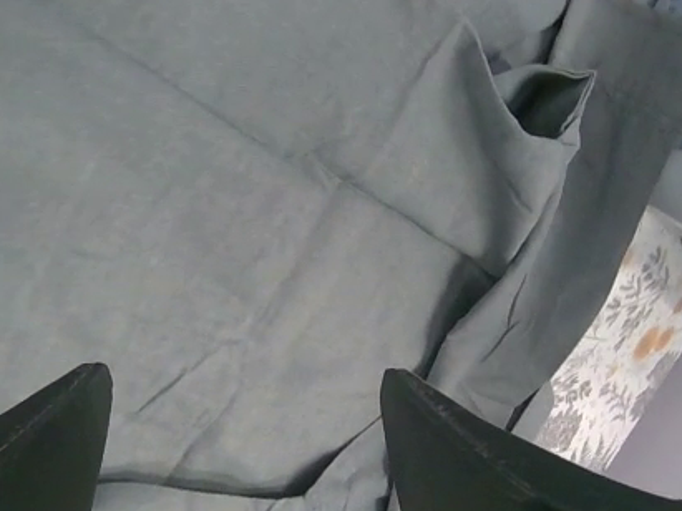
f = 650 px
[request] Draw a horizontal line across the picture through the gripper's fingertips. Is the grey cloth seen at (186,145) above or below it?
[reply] above
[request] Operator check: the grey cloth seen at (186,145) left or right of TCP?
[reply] left
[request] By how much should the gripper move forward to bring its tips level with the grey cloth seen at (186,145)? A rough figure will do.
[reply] about 13 cm
